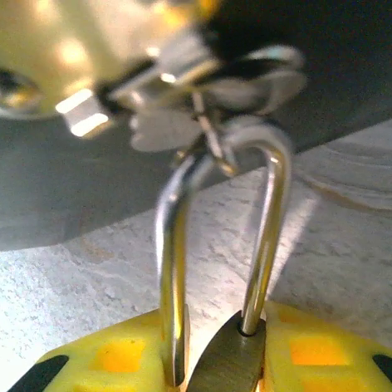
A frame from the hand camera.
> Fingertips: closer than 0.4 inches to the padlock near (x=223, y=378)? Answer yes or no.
No
